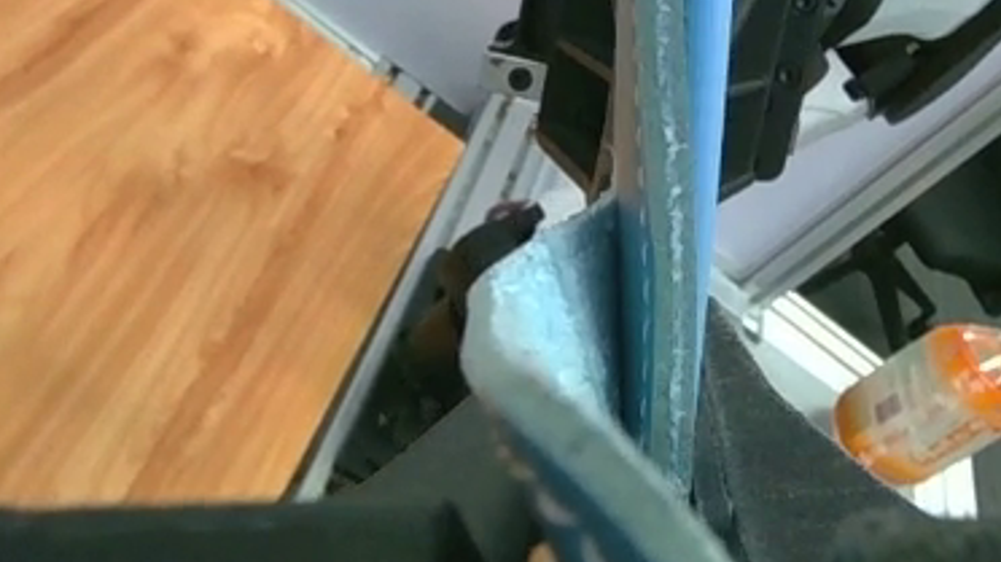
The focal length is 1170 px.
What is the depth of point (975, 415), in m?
0.930
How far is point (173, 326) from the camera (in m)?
0.642
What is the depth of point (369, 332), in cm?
73.5
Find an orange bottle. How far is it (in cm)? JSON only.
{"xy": [940, 402], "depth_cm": 93.4}
